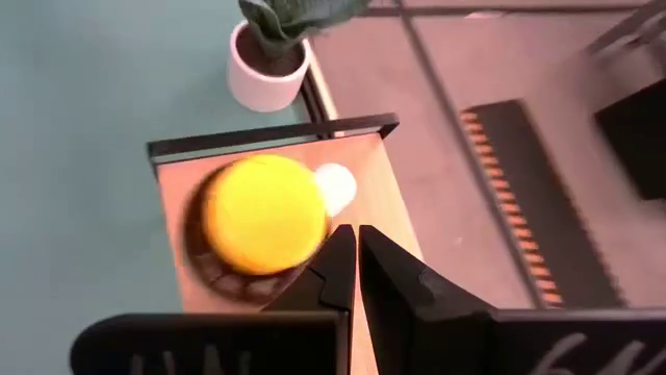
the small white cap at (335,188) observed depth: 0.23 m
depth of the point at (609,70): 2.47 m
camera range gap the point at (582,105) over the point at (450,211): 0.63 m
